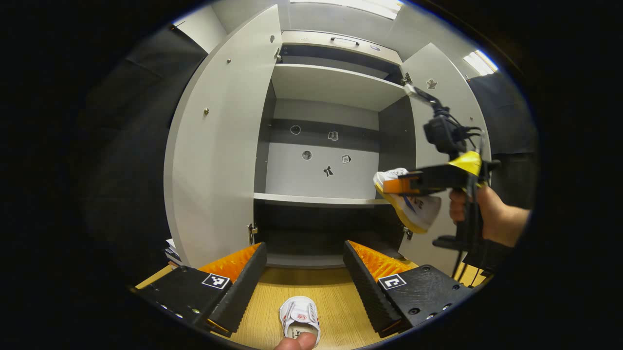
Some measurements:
What is the distance between the camera and the surface at x=434, y=224?
a) 7in b) 11in
b
Work out how far the surface at x=204, y=261 is from the camera's viewpoint.
a) 11in b) 24in c) 5in
c
So how far away from us is the surface at x=180, y=161 in this picture?
a) 2in b) 4in
b
Camera distance of the surface at x=364, y=77?
a) 28in b) 9in c) 16in
c
The surface at x=343, y=77 is how far from the camera?
a) 16in b) 23in c) 34in d) 11in
a
Where along the depth axis is the surface at x=287, y=139, counting from the camera?
a) 11in b) 100in c) 48in d) 23in
d
